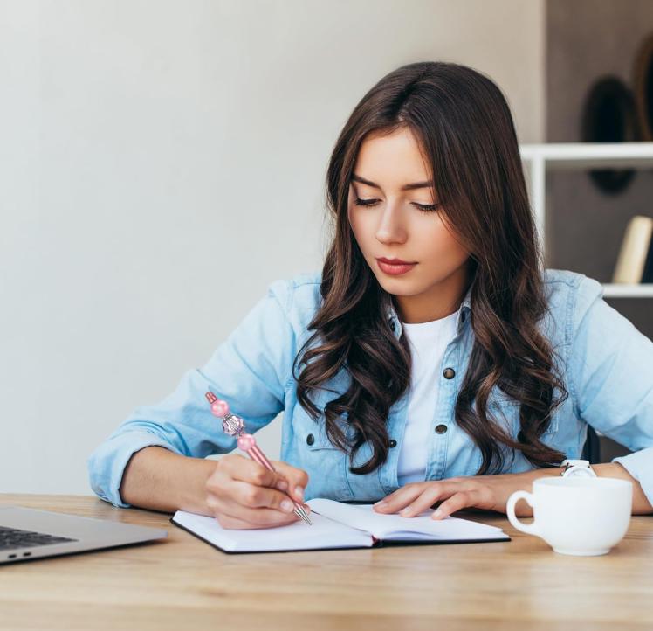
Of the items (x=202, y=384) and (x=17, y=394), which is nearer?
(x=202, y=384)

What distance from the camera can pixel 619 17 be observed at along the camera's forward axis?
3.93 metres

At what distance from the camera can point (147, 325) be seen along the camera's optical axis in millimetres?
2543

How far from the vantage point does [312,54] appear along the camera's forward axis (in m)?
2.92

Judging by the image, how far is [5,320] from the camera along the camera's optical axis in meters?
2.30

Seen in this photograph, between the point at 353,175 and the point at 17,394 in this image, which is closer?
the point at 353,175

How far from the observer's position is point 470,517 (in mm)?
1253

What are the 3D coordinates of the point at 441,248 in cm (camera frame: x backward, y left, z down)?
(-145, -17, -10)

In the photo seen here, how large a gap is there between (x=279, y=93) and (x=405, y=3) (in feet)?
2.26

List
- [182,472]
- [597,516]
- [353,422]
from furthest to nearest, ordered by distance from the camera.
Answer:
[353,422], [182,472], [597,516]

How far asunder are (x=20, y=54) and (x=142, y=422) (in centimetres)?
120

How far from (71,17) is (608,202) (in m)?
2.35

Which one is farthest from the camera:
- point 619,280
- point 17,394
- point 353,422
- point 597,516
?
point 619,280

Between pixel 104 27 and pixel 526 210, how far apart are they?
1.35m

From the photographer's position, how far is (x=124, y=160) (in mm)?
2473

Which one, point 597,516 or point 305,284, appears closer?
point 597,516

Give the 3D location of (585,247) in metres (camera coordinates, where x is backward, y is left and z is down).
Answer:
(-3.88, -1.05, -0.27)

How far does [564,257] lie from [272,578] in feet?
10.5

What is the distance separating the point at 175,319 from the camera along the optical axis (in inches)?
103

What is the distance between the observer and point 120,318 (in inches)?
97.9

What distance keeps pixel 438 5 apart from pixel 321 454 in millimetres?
2275

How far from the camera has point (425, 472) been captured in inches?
59.6

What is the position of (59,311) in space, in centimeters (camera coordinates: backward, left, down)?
(-238, 66, -1)
